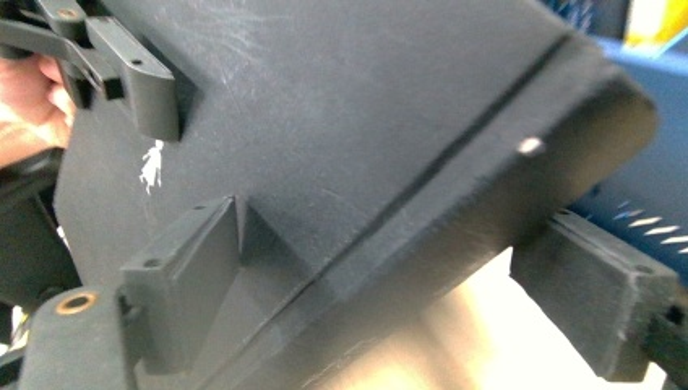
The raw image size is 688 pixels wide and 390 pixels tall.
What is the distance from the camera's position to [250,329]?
0.107 metres

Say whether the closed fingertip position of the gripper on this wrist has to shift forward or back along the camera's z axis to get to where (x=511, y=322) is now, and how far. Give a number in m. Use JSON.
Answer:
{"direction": "forward", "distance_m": 0.053}

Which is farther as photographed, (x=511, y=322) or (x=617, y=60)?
(x=511, y=322)

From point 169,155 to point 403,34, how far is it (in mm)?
93

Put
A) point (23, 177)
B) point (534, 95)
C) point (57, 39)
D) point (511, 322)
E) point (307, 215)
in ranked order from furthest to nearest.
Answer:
point (23, 177) > point (511, 322) > point (57, 39) > point (307, 215) > point (534, 95)

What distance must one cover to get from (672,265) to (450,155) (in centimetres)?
15.7

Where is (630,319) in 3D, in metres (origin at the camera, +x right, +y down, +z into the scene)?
(0.051, 0.022, 0.062)

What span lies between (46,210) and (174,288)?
41.8 cm

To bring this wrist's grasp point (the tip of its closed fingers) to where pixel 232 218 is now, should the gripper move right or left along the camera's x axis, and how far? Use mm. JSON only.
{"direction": "left", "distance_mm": 37}

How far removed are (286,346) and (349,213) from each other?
0.047m

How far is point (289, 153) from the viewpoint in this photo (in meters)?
0.088

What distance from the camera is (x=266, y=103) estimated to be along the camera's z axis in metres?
0.092

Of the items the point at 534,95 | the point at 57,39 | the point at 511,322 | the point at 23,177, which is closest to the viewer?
the point at 534,95

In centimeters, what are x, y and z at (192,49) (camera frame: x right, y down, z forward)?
(-4.8, -4.6, 11.1)

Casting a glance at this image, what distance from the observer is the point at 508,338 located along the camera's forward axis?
0.162 meters

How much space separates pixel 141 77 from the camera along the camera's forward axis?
0.310 ft

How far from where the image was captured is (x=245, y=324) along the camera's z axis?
10.8 centimetres

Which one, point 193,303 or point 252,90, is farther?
point 252,90

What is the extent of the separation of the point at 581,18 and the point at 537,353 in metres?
0.175

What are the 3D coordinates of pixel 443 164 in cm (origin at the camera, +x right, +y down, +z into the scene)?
(1.9, -0.5, 6.5)

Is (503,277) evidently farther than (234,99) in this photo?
Yes

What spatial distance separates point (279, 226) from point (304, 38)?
0.156 feet

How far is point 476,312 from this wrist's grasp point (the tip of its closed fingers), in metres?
0.098

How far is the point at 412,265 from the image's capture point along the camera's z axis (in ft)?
0.245

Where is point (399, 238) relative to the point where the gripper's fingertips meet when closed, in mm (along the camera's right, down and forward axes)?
(3, 2, -41)

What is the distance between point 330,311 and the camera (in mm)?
87

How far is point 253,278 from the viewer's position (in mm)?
97
